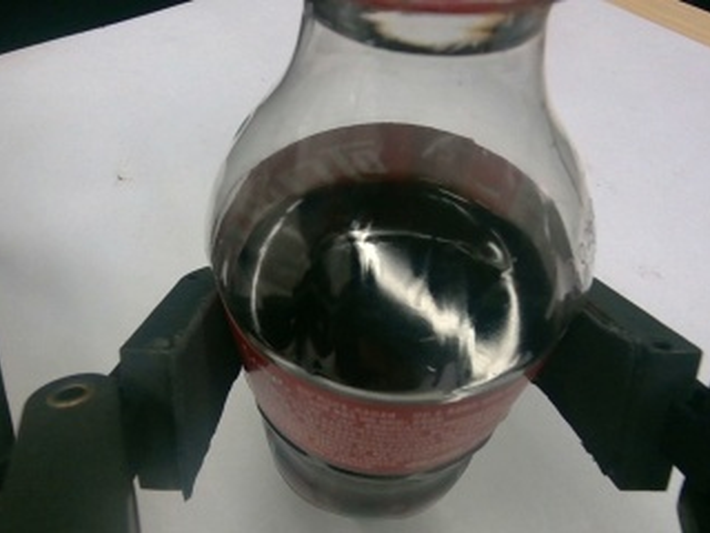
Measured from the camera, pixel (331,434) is 0.080 m away.
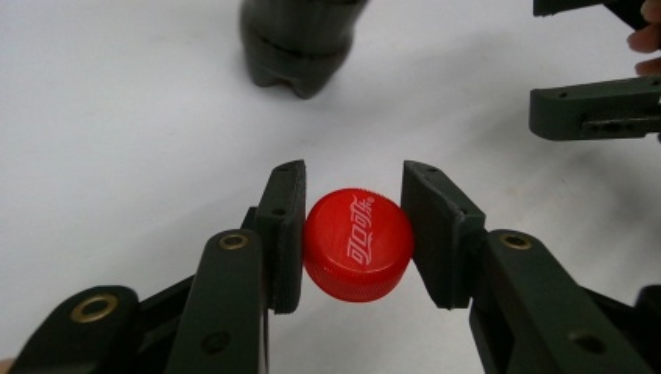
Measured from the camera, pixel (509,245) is 0.072 m away.
